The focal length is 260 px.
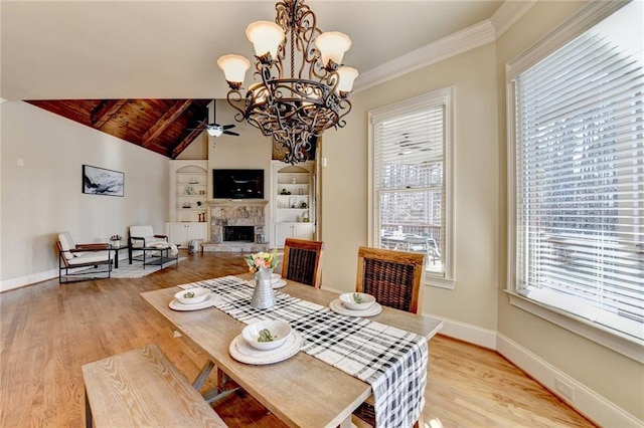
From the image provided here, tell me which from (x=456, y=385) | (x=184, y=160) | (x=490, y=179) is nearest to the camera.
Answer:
(x=456, y=385)

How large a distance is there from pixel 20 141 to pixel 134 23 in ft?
12.4

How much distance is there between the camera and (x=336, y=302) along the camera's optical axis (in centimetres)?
149

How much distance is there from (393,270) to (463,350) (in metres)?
1.31

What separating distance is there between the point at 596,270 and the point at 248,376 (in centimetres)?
194

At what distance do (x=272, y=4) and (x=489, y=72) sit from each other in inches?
73.9

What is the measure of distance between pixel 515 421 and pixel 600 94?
191cm

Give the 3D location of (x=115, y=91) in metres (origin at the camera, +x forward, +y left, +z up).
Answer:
(3.37, 2.66, 1.57)

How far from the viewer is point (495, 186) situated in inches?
87.5

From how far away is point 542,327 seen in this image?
181 cm

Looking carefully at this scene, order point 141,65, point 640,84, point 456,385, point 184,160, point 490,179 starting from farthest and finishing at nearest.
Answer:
point 184,160
point 141,65
point 490,179
point 456,385
point 640,84

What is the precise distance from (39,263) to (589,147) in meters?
7.04

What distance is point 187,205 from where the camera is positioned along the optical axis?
841cm

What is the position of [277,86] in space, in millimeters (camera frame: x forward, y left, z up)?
(1442, 246, 699)

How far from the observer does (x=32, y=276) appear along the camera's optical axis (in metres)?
4.29

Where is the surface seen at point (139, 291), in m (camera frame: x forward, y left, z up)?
(3.97, 2.76, -1.18)

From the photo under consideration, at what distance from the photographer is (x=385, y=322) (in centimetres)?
127

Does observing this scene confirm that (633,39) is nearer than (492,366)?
Yes

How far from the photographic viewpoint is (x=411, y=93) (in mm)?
2740

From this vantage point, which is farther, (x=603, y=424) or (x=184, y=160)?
(x=184, y=160)

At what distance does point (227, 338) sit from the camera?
3.65 ft

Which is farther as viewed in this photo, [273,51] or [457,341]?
[457,341]

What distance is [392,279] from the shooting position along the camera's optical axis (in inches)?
63.6
